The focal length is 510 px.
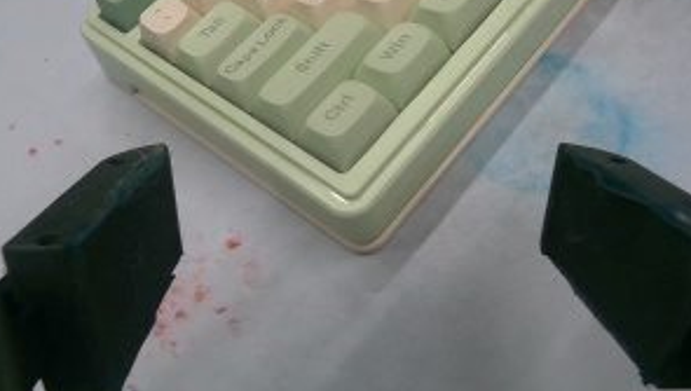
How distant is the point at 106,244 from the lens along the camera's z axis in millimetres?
76

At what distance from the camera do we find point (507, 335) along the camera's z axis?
0.395 feet

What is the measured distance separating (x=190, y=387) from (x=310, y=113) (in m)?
0.081

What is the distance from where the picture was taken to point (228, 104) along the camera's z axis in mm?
149

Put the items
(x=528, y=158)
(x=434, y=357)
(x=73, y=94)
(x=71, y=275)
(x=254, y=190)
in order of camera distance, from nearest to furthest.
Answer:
(x=71, y=275) < (x=434, y=357) < (x=528, y=158) < (x=254, y=190) < (x=73, y=94)

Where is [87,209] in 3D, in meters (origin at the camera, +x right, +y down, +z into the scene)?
(-0.040, 0.002, 0.077)

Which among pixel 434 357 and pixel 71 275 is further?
pixel 434 357

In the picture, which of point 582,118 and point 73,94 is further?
point 73,94

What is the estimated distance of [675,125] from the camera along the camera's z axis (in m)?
0.136

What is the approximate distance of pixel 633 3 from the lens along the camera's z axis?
15.9cm

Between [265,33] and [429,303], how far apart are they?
0.299ft

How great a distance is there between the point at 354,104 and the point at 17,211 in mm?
141

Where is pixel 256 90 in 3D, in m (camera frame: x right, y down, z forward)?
(-0.026, -0.030, 0.147)

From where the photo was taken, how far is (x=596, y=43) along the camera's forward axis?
0.156 meters

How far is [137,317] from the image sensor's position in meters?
0.085

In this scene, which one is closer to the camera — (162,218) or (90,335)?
(90,335)

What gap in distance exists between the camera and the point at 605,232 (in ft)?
0.285

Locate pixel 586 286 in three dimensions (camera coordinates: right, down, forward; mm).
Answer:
(44, 17, 92)

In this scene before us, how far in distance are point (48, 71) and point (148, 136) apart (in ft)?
0.269

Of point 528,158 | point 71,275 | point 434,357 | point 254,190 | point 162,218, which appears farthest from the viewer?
point 254,190

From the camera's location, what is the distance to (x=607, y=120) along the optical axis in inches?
5.57

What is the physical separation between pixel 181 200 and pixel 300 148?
5.6 cm
